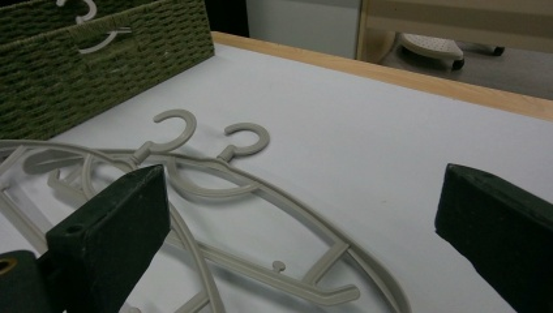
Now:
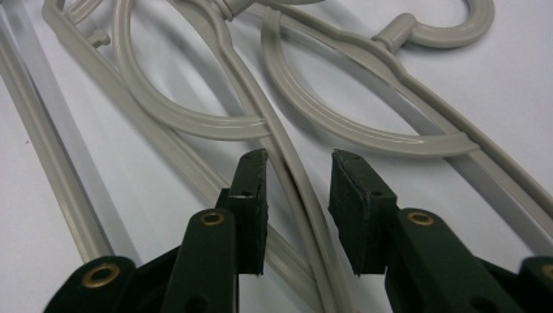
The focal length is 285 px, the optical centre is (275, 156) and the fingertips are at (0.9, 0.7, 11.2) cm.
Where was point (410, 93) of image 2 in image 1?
[235, 173]
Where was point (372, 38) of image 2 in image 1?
[216, 157]
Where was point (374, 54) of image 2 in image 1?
[218, 162]
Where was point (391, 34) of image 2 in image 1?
[224, 154]
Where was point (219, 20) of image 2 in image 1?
[134, 165]
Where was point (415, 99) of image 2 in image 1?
[237, 175]
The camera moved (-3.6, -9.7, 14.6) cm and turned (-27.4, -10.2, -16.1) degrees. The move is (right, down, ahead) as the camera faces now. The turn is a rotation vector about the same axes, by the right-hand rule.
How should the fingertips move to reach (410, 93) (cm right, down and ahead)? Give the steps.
In image 1: (235, 173)
Lens distortion: small
With the camera's turn undone = (235, 173) rotated by (27.4, 10.2, 16.1) degrees = (302, 25)
Disparity in x = 302 - 410 = -108 px
Pixels from centre = 302 - 275 = 27 px
Depth = (focal length * move right - pixels from centre * move ahead) / disparity = (285 * (-3.6) - 27 * 14.6) / (-108) = (-1026 - 394.2) / (-108) = -1420.2 / (-108) = 13.2 cm
Right of the camera = (x - centre x) * depth / focal length = (410 - 275) * 13.2 / 285 = 6.3 cm
Down from the camera = (y - centre y) * depth / focal length = (93 - 156) * 13.2 / 285 = -2.9 cm
From the fingertips = (right, down, depth) - fingertips = (6.3, -2.9, 13.2) - (0.9, 0.7, 11.2) = (5.4, -3.6, 2.0) cm
If I closed now, would that point be between the fingertips? no
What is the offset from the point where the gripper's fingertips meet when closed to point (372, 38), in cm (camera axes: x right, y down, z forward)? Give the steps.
In image 1: (216, 157)
Lens distortion: small
With the camera's turn undone = (216, 157) rotated by (27.4, 10.2, 16.1) degrees = (287, 1)
Disparity in x = 287 - 372 = -85 px
Pixels from centre = 287 - 275 = 12 px
Depth = (focal length * move right - pixels from centre * move ahead) / disparity = (285 * (-3.6) - 12 * 14.6) / (-85) = (-1026 - 175.2) / (-85) = -1201.2 / (-85) = 14.1 cm
Right of the camera = (x - centre x) * depth / focal length = (372 - 275) * 14.1 / 285 = 4.8 cm
Down from the camera = (y - centre y) * depth / focal length = (38 - 156) * 14.1 / 285 = -5.8 cm
From the fingertips = (right, down, depth) - fingertips = (4.8, -5.8, 14.1) - (0.9, 0.7, 11.2) = (3.9, -6.5, 2.9) cm
If I closed now, would that point be between the fingertips? no
